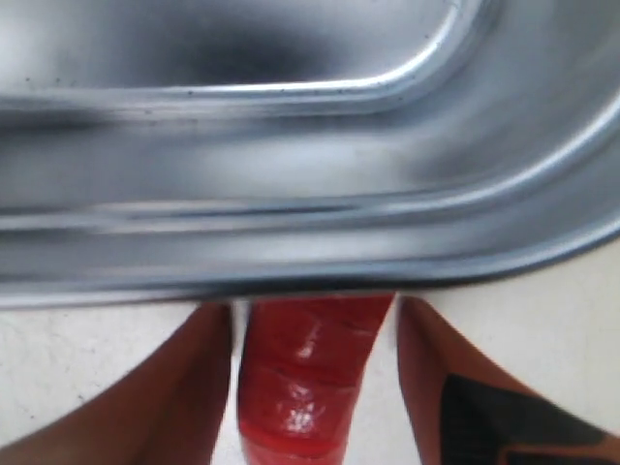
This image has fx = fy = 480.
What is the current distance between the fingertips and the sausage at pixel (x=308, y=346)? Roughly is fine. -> The sausage at pixel (x=308, y=346) sits 3 centimetres from the gripper's fingertips.
